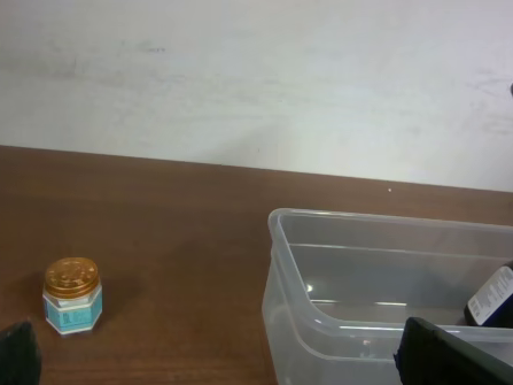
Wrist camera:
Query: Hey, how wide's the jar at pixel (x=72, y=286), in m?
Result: 0.042 m
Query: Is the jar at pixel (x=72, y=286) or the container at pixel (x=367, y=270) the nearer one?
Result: The jar
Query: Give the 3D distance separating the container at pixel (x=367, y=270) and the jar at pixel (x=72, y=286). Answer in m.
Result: 0.258 m
